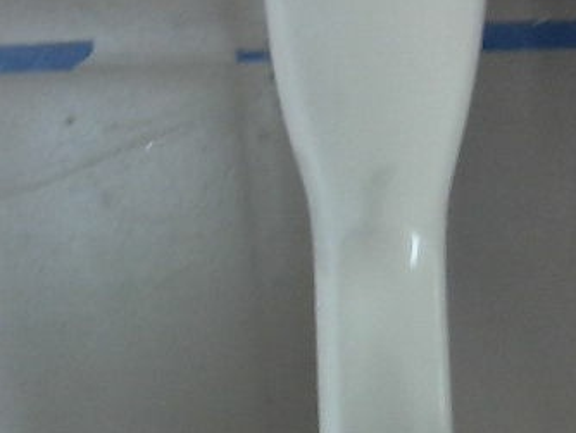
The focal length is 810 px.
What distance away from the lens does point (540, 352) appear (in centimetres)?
32.1

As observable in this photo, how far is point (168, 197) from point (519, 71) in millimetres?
139

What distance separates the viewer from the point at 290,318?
0.327 metres

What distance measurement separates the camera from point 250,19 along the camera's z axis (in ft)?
0.956

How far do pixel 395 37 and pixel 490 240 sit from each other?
0.598 feet

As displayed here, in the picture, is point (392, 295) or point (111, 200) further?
point (111, 200)

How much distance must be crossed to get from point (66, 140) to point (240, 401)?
12.8cm

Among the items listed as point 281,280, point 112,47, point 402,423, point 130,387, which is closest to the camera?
point 402,423

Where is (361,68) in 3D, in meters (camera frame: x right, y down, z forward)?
(0.013, -0.025, 0.140)

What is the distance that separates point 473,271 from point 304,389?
0.285ft

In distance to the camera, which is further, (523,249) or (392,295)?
(523,249)

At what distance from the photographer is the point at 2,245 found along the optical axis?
33.0 centimetres

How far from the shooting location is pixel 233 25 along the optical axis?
0.292 m

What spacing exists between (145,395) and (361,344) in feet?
0.747

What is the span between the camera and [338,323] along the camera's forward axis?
0.140 meters

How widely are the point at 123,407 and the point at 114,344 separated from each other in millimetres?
31

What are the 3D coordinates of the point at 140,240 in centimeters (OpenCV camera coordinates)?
(-5.8, 1.0, 32.3)

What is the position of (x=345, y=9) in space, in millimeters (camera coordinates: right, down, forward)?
(10, -35, 140)

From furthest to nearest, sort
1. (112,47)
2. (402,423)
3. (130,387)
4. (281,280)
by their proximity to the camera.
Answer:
(130,387), (281,280), (112,47), (402,423)

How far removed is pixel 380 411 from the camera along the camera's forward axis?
137mm

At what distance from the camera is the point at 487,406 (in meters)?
0.332

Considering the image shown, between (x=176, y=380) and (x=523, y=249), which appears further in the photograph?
(x=176, y=380)

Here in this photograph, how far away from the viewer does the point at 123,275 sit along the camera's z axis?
1.078 ft
